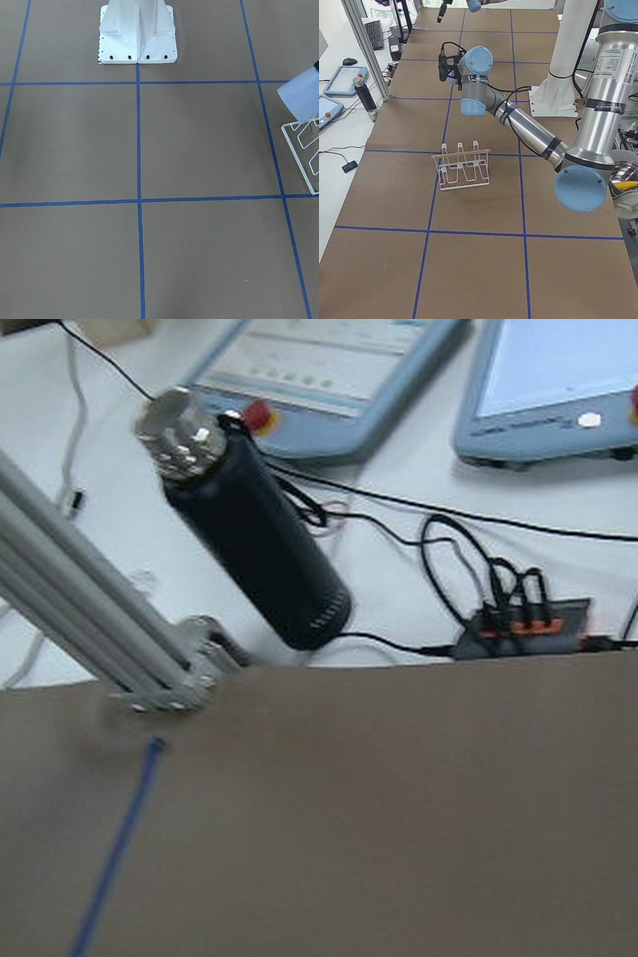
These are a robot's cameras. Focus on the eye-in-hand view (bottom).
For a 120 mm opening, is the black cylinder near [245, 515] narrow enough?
yep
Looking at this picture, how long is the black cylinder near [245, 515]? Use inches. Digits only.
7.5
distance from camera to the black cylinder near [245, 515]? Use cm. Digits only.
57.2
